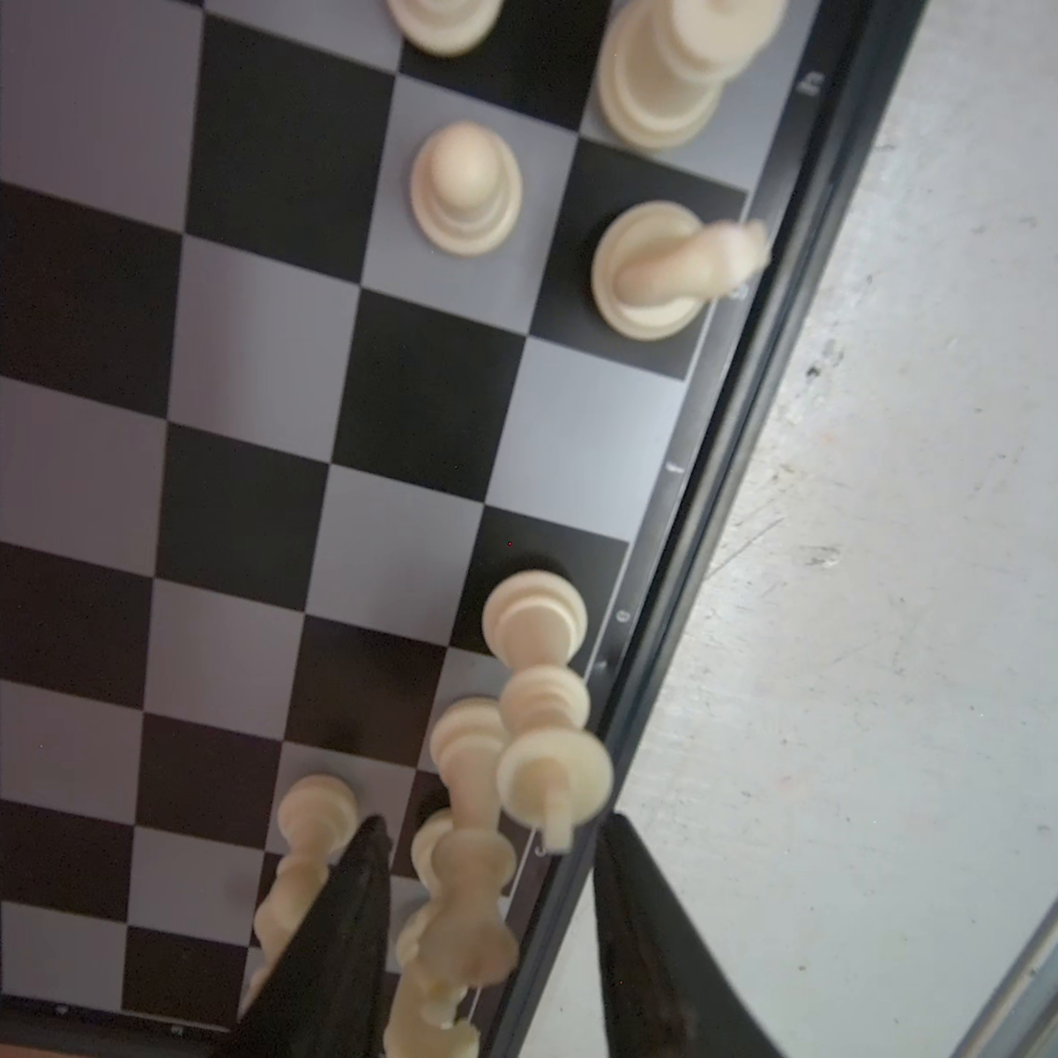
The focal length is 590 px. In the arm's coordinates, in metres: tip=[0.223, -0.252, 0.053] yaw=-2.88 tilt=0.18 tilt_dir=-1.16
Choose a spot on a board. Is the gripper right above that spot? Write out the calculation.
Board: pixel (76, 457)
Spot straight below the gripper: (481, 867)
Offset right in the image ≈ -0.068 m
Offset up in the image ≈ 0.058 m
Image right, in the arm's axes = (cos(yaw), sin(yaw)) = (cos(-2.88), sin(-2.88)) = (-0.966, -0.259)
Image up, in the arm's axes = (-sin(yaw), cos(yaw)) = (0.259, -0.966)
Move = offset right × image right + offset up × image up = -0.068 × (-0.966, -0.259) + 0.058 × (0.259, -0.966) = (0.081, -0.038) m
Target = tip + move = (0.223, -0.252) + (0.081, -0.038) = (0.304, -0.290) m
Distance to move = √(0.081² + (-0.038)²) = 0.089 m
Lined up (within 0.02 m)? 0.089 ≥ 0.02, so no
